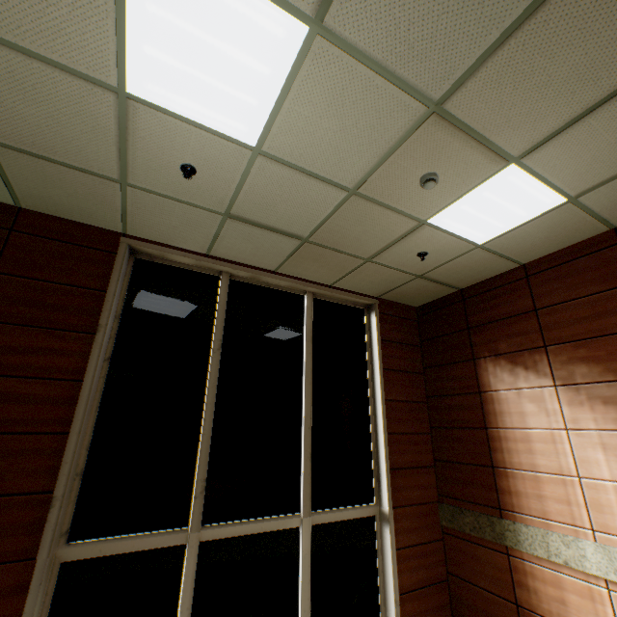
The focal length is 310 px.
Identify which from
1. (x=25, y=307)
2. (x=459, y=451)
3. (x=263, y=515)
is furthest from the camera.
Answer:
(x=459, y=451)

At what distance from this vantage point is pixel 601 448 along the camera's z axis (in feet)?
11.0

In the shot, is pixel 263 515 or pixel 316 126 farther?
pixel 263 515

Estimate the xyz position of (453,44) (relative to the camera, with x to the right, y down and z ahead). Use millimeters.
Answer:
(883, -1605, 1878)

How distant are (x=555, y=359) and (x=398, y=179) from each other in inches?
120

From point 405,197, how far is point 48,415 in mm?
4112

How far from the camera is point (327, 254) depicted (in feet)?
13.9

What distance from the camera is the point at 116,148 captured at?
2.63m

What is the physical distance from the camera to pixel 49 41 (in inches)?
74.5

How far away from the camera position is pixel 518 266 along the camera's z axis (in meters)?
4.47

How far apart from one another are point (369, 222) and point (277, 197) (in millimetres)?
1096

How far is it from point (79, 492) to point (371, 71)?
14.5 ft

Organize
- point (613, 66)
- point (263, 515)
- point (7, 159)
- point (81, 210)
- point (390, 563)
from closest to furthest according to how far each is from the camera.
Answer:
1. point (613, 66)
2. point (7, 159)
3. point (81, 210)
4. point (263, 515)
5. point (390, 563)

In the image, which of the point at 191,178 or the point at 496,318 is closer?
the point at 191,178

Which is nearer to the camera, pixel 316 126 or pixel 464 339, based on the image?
pixel 316 126

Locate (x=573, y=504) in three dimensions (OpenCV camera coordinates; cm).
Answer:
(297, 220, 346)

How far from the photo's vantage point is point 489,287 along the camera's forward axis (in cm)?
480

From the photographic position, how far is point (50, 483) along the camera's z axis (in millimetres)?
2842

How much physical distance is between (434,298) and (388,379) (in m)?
1.73

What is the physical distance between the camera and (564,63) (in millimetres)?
1964

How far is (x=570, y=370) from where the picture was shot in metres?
3.71

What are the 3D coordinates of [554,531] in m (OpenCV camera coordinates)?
(2.84, 2.57, 3.55)

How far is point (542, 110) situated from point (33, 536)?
5.38 metres
